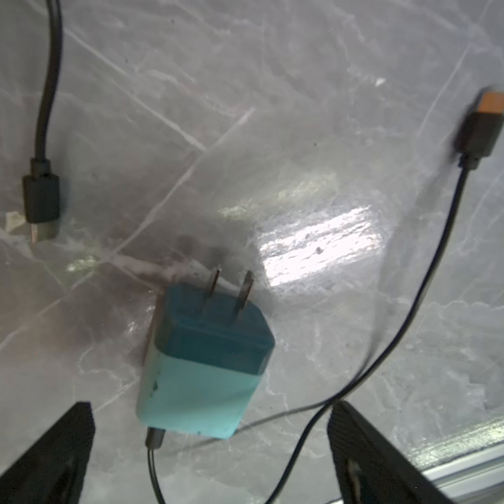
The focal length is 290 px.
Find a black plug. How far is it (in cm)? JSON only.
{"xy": [40, 185], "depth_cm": 9.0}
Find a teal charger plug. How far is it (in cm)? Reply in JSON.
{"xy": [210, 348], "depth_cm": 9.6}
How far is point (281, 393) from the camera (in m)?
0.141
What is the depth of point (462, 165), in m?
0.110
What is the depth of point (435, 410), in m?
0.157
